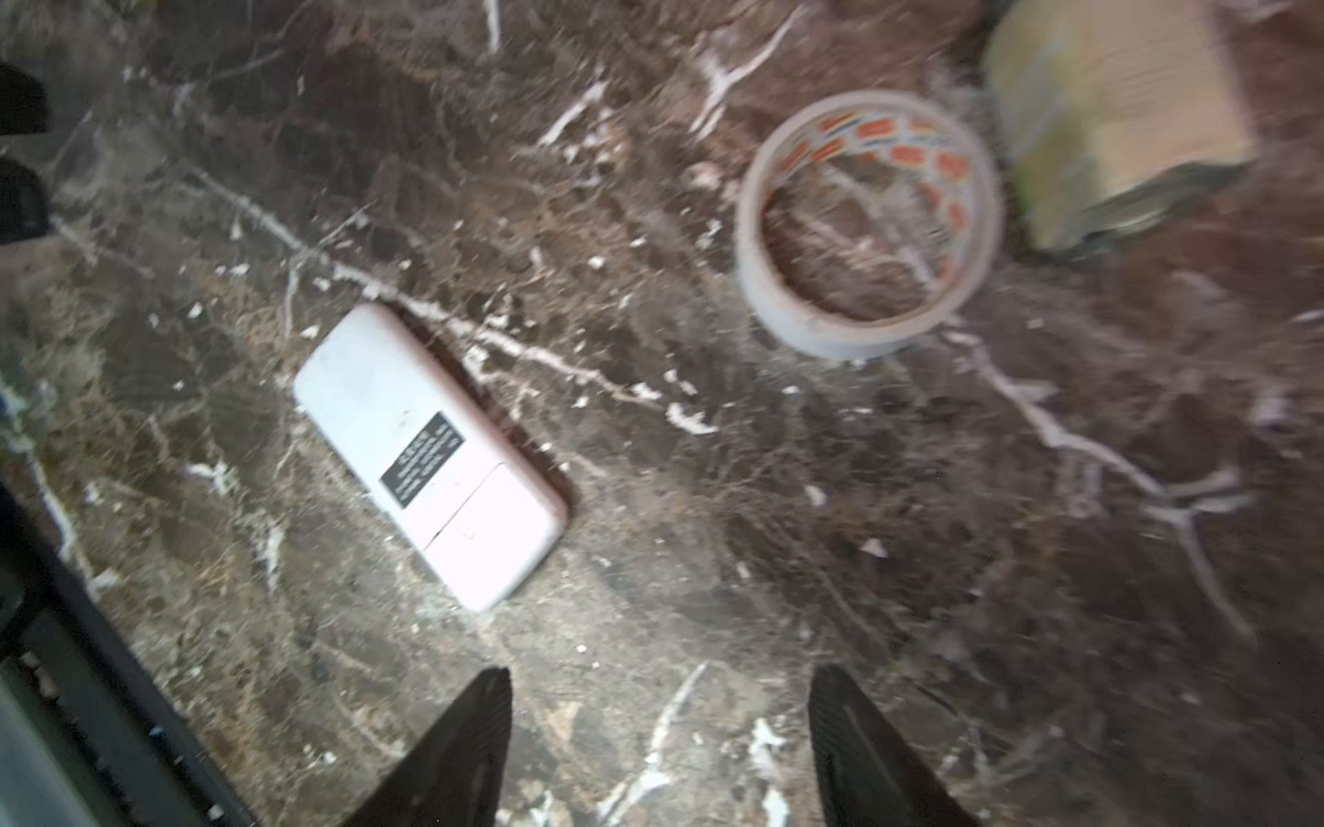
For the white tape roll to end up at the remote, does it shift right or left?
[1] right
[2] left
2
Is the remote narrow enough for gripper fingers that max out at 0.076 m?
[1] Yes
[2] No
1
